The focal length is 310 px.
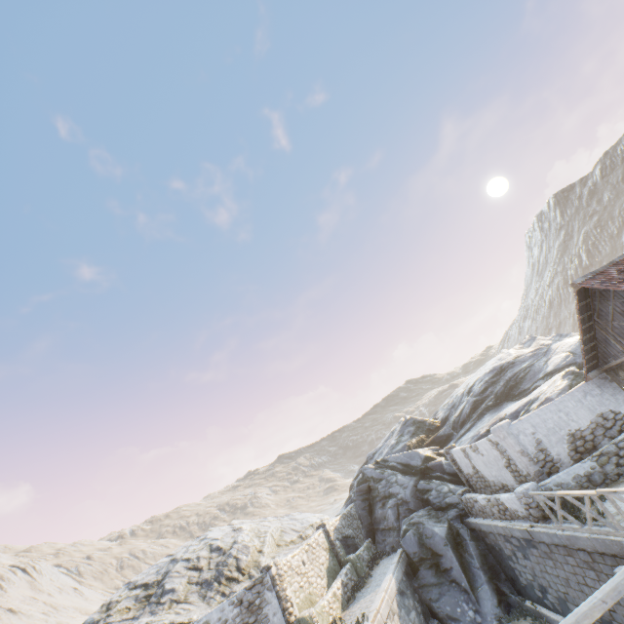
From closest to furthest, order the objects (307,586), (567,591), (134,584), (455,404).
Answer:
(567,591) → (307,586) → (134,584) → (455,404)

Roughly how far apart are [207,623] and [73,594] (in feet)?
235

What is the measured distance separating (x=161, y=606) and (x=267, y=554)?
634 centimetres

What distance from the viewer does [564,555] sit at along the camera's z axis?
10305 mm

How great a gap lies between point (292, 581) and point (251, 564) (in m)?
7.42

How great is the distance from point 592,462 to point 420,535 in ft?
31.5

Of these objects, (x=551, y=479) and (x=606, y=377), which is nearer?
(x=551, y=479)

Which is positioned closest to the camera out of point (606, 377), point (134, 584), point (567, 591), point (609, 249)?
point (567, 591)

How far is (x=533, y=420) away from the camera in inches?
499

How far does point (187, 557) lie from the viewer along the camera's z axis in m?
21.3

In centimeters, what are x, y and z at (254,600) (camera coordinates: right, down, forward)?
(-231, 1165, 1262)

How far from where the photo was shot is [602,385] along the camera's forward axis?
41.9 feet

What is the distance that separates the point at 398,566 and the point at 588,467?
1002 cm

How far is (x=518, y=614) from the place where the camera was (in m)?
13.1

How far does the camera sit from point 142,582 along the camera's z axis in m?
20.6

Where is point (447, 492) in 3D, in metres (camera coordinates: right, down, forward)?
(7.82, 10.47, 18.06)

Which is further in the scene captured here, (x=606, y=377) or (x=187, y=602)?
(x=187, y=602)

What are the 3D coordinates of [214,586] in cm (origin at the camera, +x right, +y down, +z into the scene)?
(-554, 1568, 1783)

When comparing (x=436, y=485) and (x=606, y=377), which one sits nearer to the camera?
(x=606, y=377)

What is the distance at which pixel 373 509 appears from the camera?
68.8 ft

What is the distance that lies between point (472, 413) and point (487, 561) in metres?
12.4

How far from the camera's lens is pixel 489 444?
13.7 m

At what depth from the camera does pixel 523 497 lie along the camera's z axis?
37.1 ft
